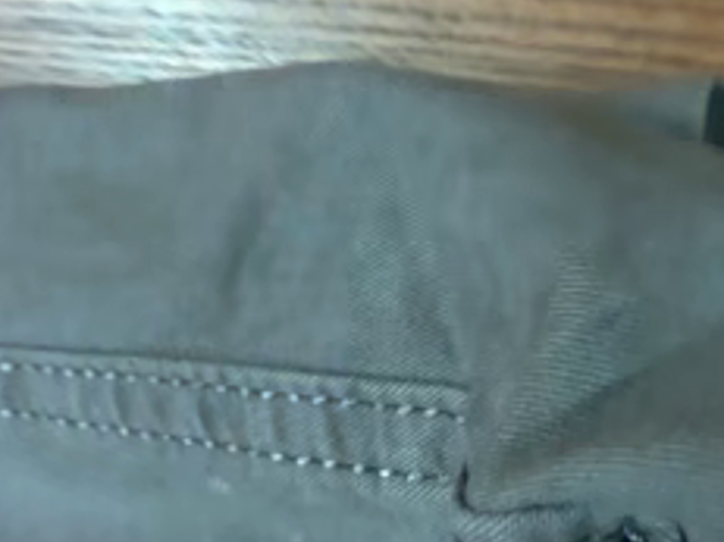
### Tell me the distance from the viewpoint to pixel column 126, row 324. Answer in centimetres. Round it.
16 centimetres

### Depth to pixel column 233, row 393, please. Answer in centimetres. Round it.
16 centimetres

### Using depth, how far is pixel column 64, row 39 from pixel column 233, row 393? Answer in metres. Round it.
0.06 metres

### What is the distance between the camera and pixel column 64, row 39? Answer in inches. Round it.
7 inches

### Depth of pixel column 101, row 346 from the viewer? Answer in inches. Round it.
7 inches

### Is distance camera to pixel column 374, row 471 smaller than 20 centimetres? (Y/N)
Y

